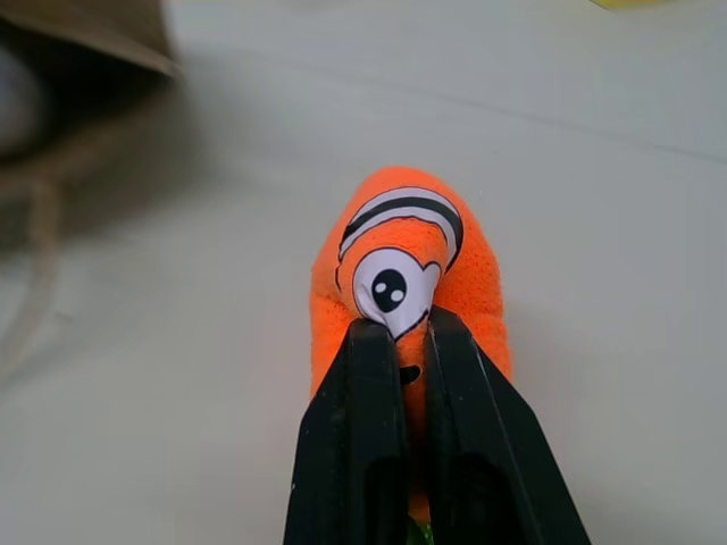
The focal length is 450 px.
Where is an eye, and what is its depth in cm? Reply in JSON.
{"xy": [392, 284], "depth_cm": 8.7}
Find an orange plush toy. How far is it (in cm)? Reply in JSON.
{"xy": [407, 250], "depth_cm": 8.9}
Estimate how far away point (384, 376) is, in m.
0.07
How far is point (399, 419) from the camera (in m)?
0.06
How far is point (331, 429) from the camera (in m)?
0.07
